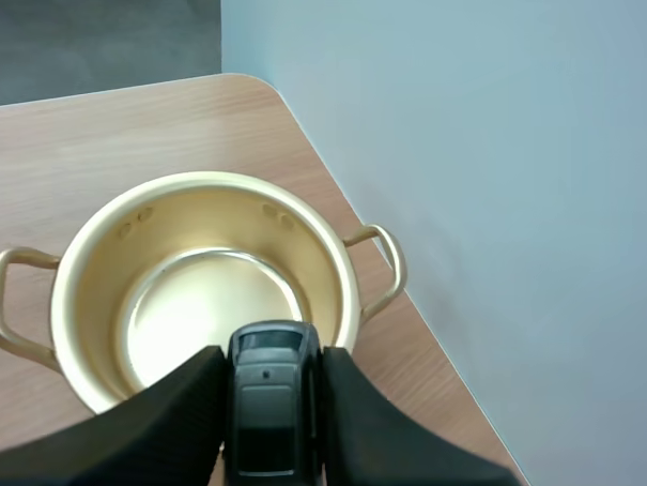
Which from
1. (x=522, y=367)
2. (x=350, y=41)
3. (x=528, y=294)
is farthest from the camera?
(x=350, y=41)

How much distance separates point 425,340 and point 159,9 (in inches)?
74.02

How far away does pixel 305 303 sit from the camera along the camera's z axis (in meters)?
0.297

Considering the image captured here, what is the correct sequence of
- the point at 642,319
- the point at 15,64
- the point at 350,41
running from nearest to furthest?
1. the point at 642,319
2. the point at 350,41
3. the point at 15,64

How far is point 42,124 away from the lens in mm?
344

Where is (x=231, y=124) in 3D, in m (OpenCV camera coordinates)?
(-0.087, -0.112, 0.392)

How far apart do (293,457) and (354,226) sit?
278mm

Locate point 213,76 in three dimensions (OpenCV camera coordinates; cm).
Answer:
(-11.2, -16.8, 42.0)

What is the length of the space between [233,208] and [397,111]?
0.128 m

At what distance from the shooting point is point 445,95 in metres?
0.241

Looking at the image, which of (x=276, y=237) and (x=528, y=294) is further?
(x=276, y=237)

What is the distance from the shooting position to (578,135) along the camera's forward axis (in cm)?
18.3

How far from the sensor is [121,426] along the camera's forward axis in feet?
0.223

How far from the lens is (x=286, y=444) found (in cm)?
9.5

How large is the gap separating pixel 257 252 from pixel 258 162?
10.3cm

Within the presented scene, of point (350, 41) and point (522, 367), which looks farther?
point (350, 41)

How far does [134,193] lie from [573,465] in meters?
0.308

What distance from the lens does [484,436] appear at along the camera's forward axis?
293mm

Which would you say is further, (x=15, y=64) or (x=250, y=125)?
(x=15, y=64)

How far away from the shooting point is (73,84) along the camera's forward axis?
4.458 feet

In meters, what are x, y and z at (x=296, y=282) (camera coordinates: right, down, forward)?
(-0.019, 0.028, 0.302)

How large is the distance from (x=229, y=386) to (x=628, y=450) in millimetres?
219

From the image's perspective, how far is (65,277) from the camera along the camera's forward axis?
209 mm
